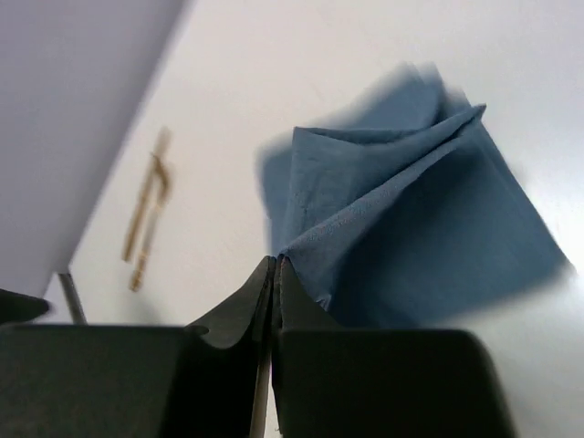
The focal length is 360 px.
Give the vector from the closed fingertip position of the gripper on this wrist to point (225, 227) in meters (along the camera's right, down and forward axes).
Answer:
(-0.071, -0.013, 0.265)

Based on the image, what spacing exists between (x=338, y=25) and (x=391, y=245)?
23.7cm

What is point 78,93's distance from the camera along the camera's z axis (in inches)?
24.28

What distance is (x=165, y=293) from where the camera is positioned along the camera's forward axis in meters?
0.47

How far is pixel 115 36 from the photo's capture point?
0.61m

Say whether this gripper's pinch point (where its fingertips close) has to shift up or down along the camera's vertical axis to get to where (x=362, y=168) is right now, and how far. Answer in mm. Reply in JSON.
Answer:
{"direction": "up", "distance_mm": 60}

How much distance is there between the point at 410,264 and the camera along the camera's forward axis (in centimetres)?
27.0

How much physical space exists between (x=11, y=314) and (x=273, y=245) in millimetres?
247

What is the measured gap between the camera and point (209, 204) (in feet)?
1.46

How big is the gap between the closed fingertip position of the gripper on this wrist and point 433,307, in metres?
0.16

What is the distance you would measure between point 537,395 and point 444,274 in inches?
3.41

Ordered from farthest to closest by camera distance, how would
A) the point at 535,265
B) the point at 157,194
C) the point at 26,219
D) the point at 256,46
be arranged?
the point at 26,219, the point at 157,194, the point at 256,46, the point at 535,265

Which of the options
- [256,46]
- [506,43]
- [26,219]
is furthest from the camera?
[26,219]

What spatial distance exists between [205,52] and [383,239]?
409 millimetres

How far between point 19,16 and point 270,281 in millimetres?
664

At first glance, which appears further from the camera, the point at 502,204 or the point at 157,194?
the point at 157,194

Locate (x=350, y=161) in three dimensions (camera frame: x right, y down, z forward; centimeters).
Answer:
(4.6, -5.0, 28.4)

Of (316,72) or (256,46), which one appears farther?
(256,46)

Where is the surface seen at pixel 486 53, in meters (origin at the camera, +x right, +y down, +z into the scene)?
(0.144, -0.127, 0.261)

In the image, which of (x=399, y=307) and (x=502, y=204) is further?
(x=399, y=307)

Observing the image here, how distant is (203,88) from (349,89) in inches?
10.17

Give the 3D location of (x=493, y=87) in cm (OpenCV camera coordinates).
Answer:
(14.4, -9.8, 25.4)

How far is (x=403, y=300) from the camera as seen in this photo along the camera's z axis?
269 millimetres

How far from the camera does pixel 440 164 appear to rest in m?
0.27

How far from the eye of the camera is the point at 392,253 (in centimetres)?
27.9

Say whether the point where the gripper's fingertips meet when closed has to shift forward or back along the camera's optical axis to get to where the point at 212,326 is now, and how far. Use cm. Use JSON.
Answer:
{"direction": "back", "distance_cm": 7.3}

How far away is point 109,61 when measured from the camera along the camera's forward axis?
623 mm
